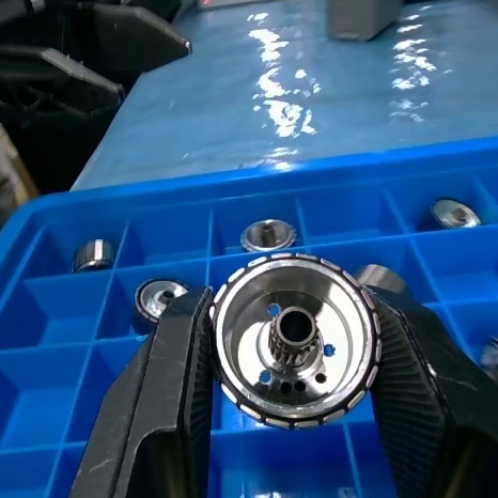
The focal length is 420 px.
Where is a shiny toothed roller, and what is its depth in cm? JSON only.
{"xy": [291, 340], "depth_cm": 8.5}
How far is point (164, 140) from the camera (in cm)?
44.6
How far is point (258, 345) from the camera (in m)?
0.088
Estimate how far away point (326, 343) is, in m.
0.086
